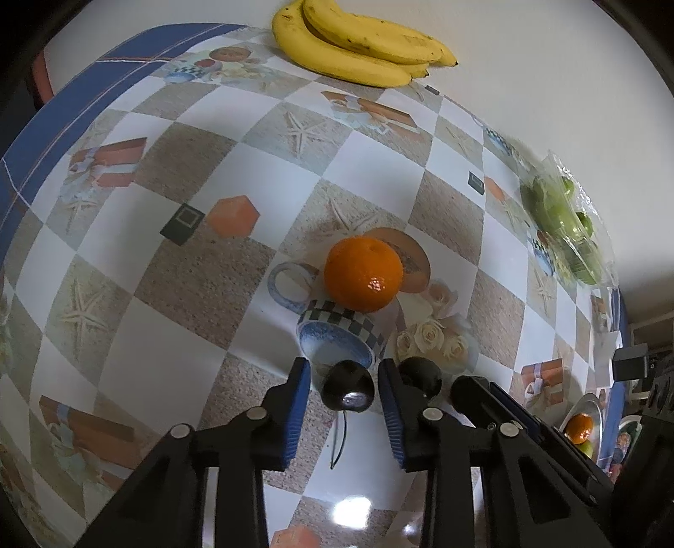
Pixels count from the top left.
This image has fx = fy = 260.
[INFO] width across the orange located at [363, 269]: 3.9 cm
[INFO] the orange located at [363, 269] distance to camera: 11.9 cm
